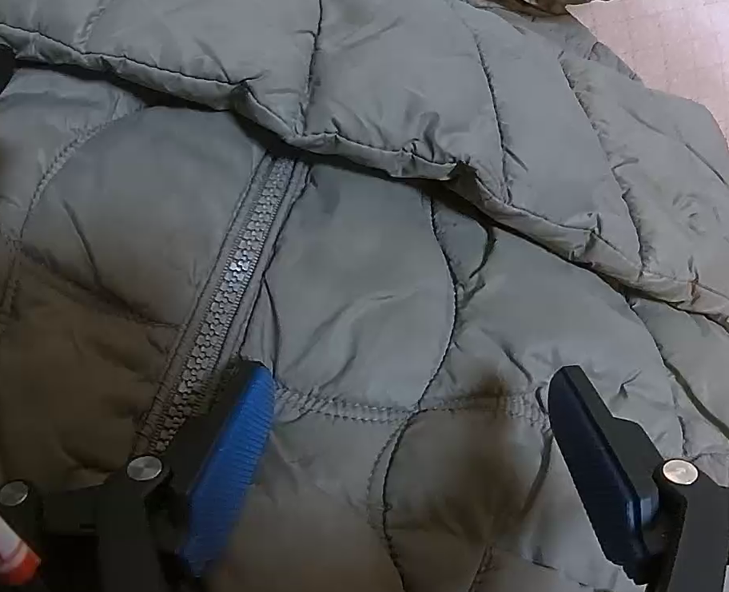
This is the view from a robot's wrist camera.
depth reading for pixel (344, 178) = 150 millimeters
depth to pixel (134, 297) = 108 millimeters
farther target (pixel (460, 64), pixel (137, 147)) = pixel (460, 64)
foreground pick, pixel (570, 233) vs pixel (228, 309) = pixel (228, 309)
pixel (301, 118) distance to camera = 137 millimeters
